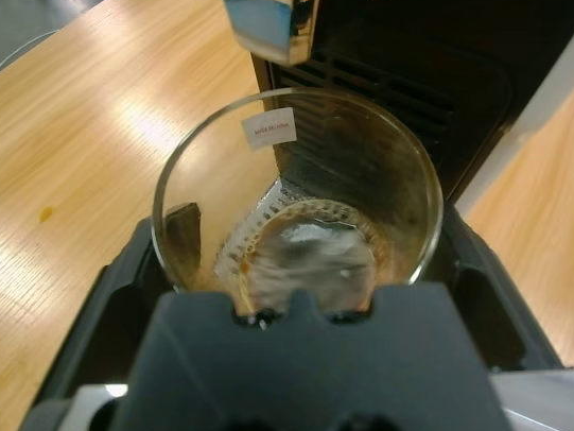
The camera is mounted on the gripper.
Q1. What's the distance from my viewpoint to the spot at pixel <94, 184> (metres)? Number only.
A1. 0.228

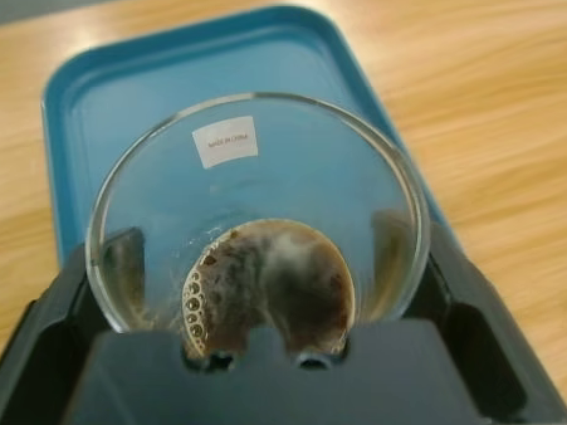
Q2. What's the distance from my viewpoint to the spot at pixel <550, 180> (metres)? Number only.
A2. 0.199

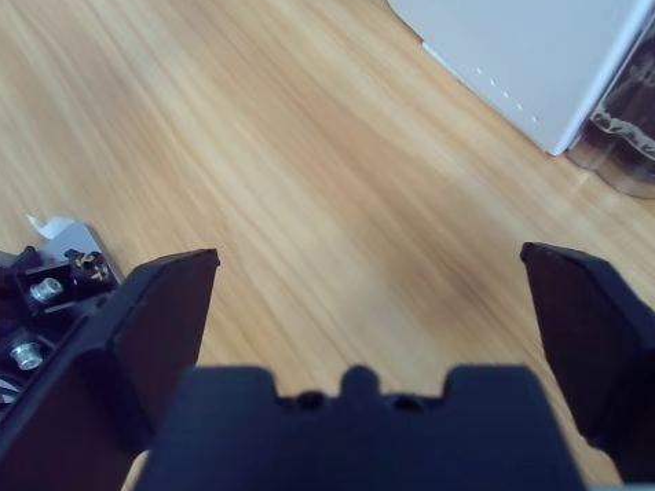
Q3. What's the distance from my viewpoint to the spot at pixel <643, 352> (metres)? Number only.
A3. 0.067

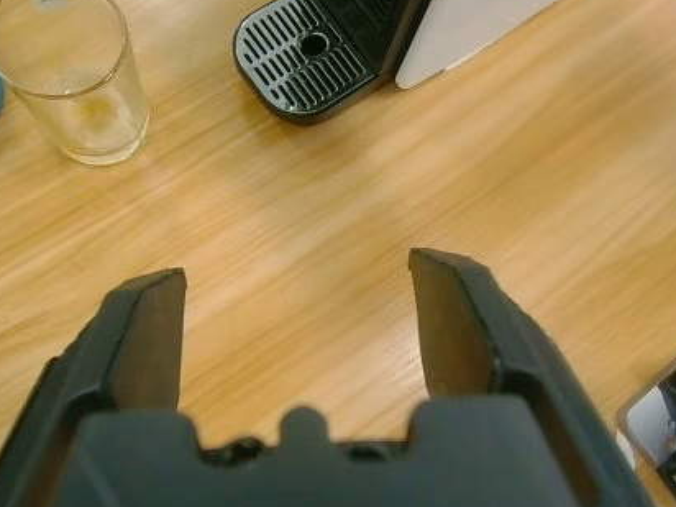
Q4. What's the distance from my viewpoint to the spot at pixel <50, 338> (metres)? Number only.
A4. 0.283

